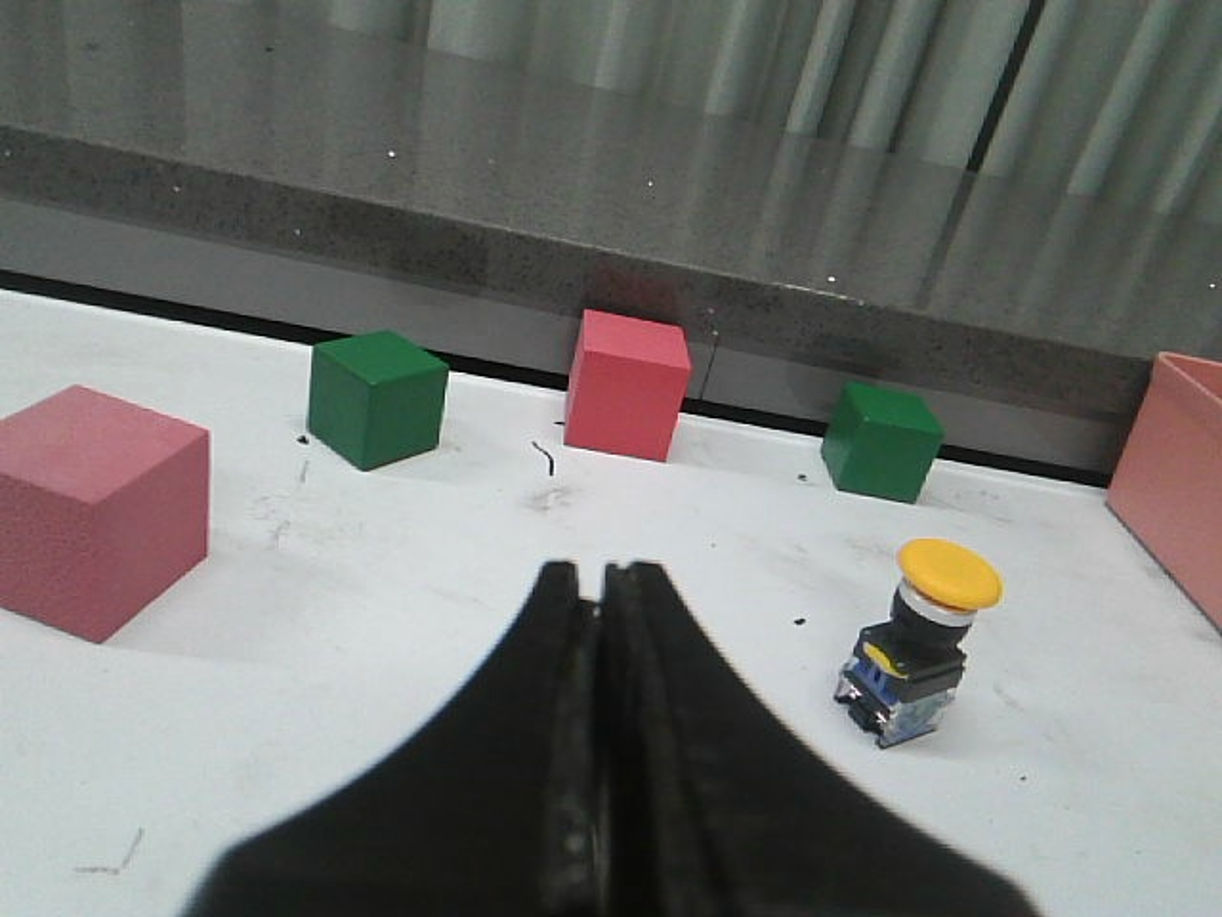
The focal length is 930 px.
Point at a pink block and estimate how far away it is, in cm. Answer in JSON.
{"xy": [104, 476], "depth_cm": 31.4}
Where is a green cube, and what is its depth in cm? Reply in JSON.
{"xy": [375, 386], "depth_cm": 43.6}
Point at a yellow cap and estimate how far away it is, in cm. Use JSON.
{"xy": [944, 572], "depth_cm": 34.6}
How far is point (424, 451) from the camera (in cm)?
48.1
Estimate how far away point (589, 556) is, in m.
0.433
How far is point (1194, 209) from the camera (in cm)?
118.0
